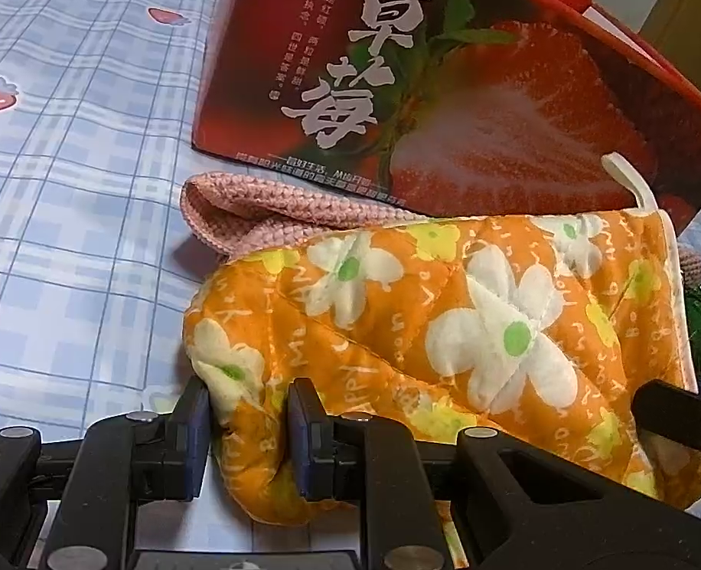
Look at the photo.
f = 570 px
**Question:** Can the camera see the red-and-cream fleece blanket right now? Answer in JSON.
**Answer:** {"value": false}

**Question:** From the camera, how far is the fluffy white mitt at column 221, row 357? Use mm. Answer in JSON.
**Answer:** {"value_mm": null}

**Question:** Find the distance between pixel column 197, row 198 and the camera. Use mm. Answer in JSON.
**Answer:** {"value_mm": 184}

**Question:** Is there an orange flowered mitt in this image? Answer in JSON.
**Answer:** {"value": true}

